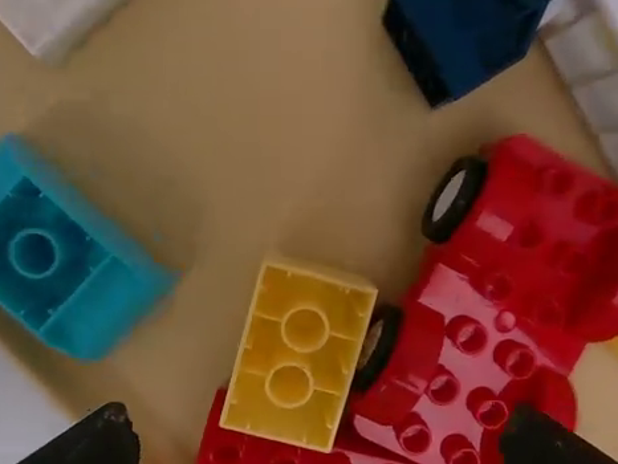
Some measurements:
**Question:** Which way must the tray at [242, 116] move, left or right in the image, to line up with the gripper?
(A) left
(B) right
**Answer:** B

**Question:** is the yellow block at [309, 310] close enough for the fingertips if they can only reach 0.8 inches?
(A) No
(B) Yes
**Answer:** A

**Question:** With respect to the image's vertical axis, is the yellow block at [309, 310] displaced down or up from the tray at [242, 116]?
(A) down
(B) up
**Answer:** A

